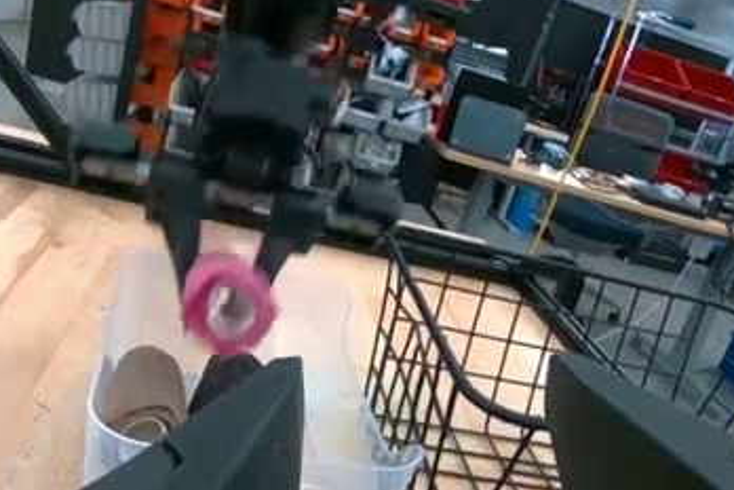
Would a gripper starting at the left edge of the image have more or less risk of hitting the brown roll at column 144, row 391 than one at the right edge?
more
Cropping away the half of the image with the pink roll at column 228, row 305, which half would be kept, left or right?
right
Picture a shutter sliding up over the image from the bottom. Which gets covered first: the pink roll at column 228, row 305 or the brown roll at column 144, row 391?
the brown roll
